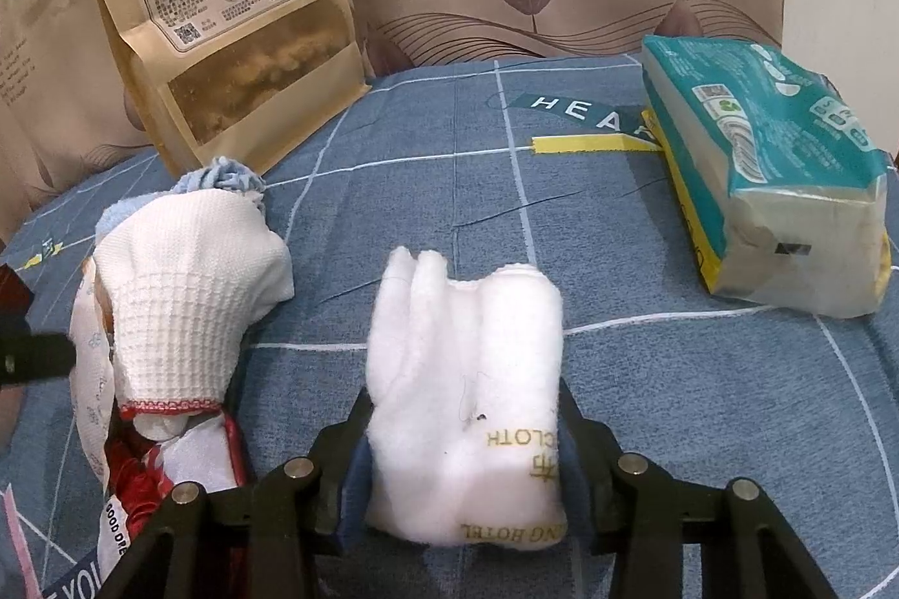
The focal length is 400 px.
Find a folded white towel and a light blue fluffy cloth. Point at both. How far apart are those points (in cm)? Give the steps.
Folded white towel: at (463, 366), depth ≈ 10.1 cm
Light blue fluffy cloth: at (230, 176), depth ≈ 17.6 cm
Gap across the image ≈ 14.3 cm
Depth gap = 17.6 - 10.1 = 7.5 cm
Total distance = √(gap across the image² + depth gap²) = √(14.3² + 7.5²) = 16.1 cm
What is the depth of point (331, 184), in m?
0.216
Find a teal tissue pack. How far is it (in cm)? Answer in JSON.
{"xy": [772, 172], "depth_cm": 9.8}
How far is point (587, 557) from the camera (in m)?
0.087
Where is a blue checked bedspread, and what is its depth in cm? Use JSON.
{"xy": [688, 399], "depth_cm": 11.0}
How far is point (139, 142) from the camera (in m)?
0.357
